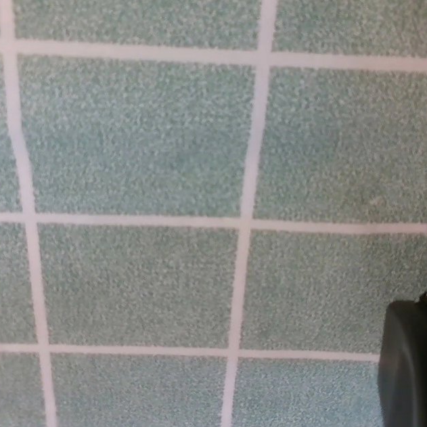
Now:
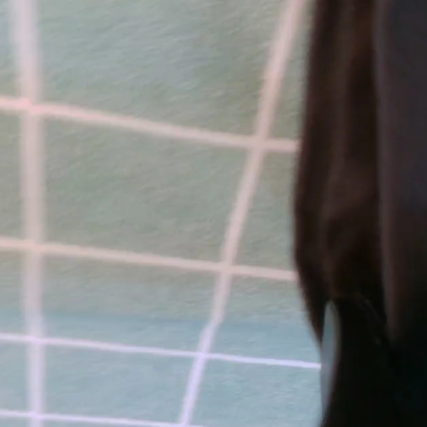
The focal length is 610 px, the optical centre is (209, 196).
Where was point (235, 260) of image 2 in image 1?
[21, 39]
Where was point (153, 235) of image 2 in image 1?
out of view
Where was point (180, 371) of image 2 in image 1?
[14, 243]
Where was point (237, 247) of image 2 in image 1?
[16, 14]
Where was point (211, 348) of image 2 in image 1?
[42, 201]
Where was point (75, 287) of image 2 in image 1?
out of view
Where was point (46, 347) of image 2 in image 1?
out of view
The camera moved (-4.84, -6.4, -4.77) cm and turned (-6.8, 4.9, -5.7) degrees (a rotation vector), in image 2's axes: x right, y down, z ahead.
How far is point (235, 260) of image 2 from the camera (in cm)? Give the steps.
In image 1: (21, 39)
Lens distortion: small
Corrected for the turn = (21, 39) rotated by (6.8, -4.9, 5.7) degrees = (-25, -69)
Disparity in y = -69 − 260 = -329 px
Pixels from centre = -69 − 196 = -265 px
Depth = (focal length × move down − pixels from centre × move ahead) / disparity = (610 × (-6.4) − (-265) × (-4.77)) / (-329) = (-3904 − 1264.05) / (-329) = -5168.05 / (-329) = 15.7 cm
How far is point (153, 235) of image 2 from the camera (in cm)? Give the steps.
In image 1: out of view, so can't triangulate
Depth by eye ≈ 15.0 cm
